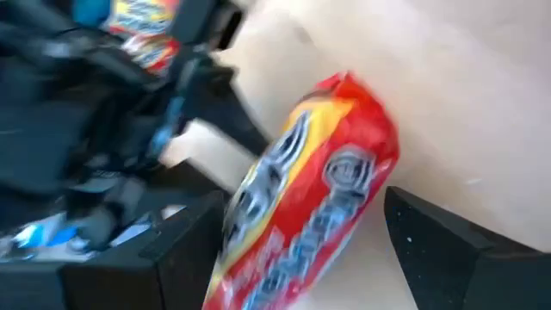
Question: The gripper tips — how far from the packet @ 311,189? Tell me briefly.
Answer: Straight-line range from the fingertips to the packet @ 311,189: 2.0 centimetres.

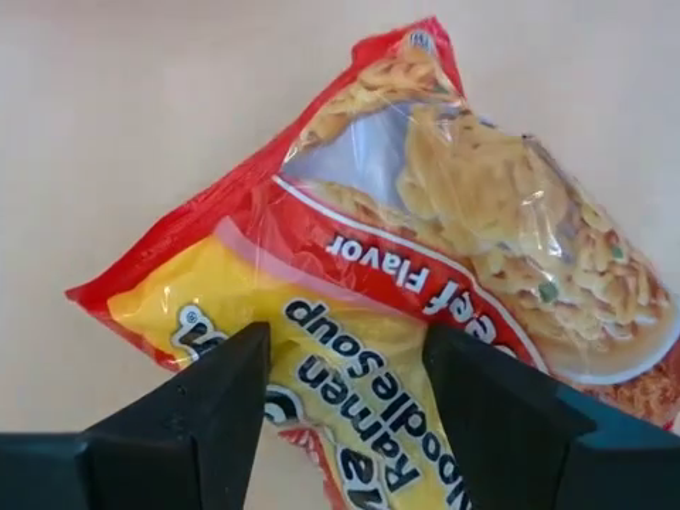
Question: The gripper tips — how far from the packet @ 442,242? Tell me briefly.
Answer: Straight-line range from the fingertips to the packet @ 442,242: 3.2 centimetres.

